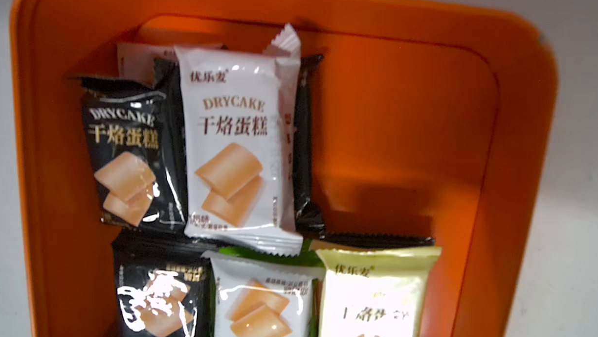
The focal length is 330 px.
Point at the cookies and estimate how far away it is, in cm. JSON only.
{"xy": [234, 144], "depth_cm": 13.8}
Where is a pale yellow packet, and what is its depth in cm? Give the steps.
Position in the image: (370, 327)
Edges: (320, 318), (418, 332)
Size in the image = √((418 − 320)² + (332 − 318)²) = 99 px
Real size ≈ 4.3 cm
Distance = focal length × real size / size in the image = 330 × 4.3 / 99 = 14.3 cm
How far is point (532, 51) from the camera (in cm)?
10.4
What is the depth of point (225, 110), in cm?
13.6
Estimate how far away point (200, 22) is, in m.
0.160
